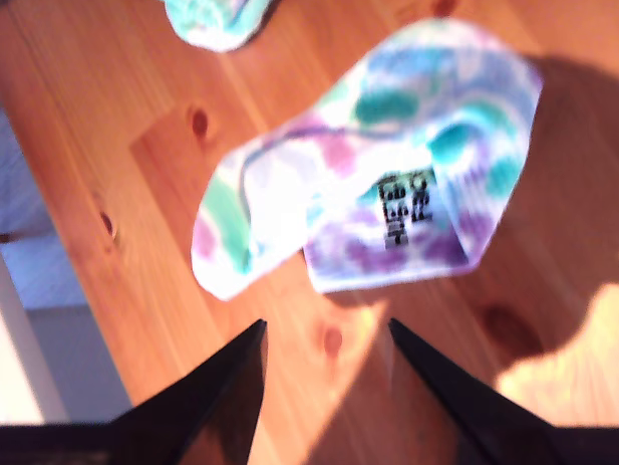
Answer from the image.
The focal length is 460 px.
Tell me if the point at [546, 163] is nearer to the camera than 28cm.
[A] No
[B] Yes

B

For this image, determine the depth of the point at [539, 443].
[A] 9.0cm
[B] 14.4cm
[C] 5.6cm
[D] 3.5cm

C

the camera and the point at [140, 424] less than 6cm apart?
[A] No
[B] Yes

A

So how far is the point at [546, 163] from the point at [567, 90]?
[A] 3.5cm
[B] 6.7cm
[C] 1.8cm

A

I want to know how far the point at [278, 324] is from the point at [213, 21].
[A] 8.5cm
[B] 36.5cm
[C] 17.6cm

C

